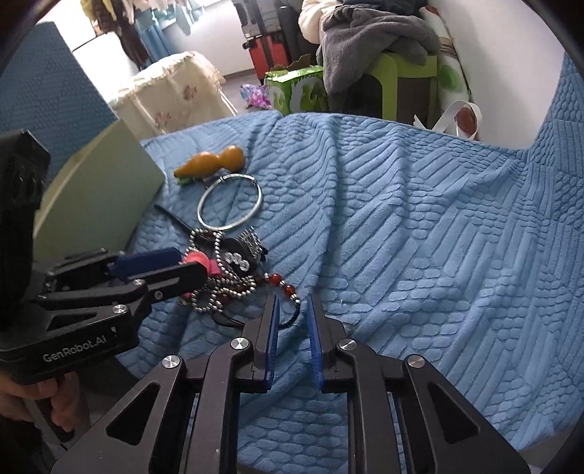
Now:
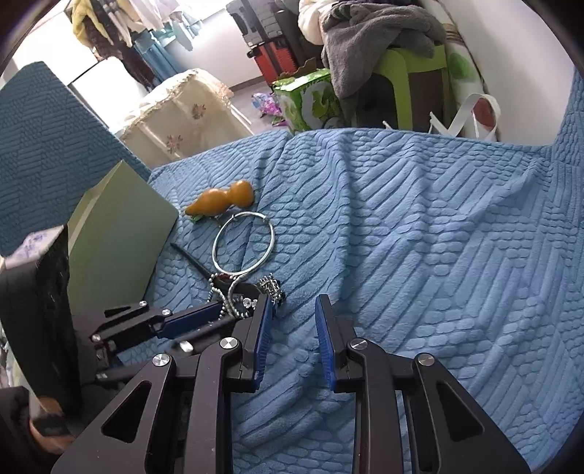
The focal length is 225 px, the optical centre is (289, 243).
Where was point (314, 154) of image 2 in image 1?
[303, 132]
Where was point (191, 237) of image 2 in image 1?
[177, 199]
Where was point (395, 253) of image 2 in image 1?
[377, 215]
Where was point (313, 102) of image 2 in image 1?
[302, 95]
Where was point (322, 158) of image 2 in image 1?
[311, 135]
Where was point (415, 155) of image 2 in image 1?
[397, 140]
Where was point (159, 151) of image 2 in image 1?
[147, 126]
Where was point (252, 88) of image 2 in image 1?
[241, 79]
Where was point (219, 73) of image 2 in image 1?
[212, 59]
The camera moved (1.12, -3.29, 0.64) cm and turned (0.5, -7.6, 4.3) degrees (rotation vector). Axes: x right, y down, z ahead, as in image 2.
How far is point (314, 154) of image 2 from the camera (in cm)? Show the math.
Match in image 1: (303, 132)
Lens distortion: too large to triangulate
Estimated depth ≈ 22.8 cm
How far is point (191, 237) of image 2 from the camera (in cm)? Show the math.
Match in image 1: (177, 199)
Lens distortion: too large to triangulate
Estimated depth ≈ 23.2 cm
